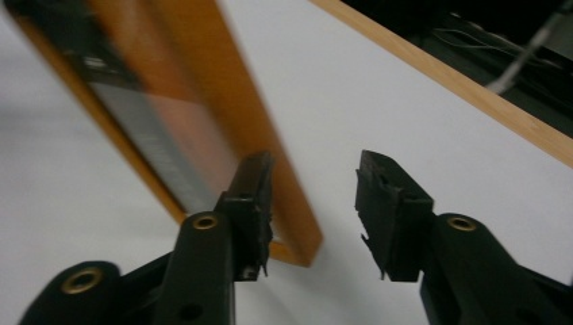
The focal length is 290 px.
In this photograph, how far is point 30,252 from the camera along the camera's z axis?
0.677ft

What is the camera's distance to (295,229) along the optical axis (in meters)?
0.163

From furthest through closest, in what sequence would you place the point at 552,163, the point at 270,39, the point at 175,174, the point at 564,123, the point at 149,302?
the point at 564,123, the point at 270,39, the point at 552,163, the point at 175,174, the point at 149,302

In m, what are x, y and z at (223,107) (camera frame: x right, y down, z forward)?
(-0.020, -0.017, 0.093)

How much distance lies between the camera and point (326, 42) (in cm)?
42.2

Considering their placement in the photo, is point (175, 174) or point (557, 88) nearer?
point (175, 174)

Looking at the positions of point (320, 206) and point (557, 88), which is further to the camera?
point (557, 88)

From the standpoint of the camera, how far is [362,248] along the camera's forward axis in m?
0.236

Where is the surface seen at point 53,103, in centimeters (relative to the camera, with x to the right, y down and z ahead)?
(-23.5, -5.9, 29.5)

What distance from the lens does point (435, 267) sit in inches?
2.68

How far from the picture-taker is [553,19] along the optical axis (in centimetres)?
133.2

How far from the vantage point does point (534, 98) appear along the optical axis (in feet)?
5.070

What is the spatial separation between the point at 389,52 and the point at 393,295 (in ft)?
1.226

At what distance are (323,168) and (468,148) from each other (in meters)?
0.169

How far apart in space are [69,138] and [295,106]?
8.78 inches

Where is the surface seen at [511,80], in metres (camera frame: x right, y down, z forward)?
(1.163, -0.420, 1.503)

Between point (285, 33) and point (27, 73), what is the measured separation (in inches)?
12.36

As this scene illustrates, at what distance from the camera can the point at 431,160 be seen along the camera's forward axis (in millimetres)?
302

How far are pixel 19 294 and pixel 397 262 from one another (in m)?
0.239

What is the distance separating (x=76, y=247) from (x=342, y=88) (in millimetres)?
306

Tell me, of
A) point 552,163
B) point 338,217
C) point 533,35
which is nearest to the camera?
point 338,217

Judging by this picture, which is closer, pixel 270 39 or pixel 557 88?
pixel 270 39

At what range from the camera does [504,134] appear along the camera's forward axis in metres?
0.339
